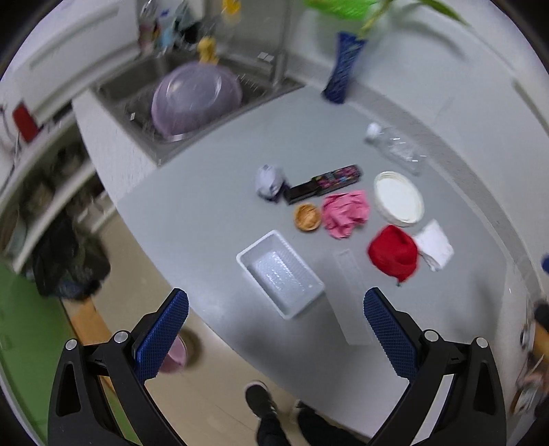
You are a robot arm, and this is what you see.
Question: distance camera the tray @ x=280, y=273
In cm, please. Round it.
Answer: 24 centimetres

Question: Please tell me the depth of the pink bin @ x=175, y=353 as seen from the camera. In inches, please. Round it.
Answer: 32 inches

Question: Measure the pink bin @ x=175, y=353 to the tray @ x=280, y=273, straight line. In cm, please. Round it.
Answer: 93 centimetres

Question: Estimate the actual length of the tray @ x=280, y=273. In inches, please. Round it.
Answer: 3 inches

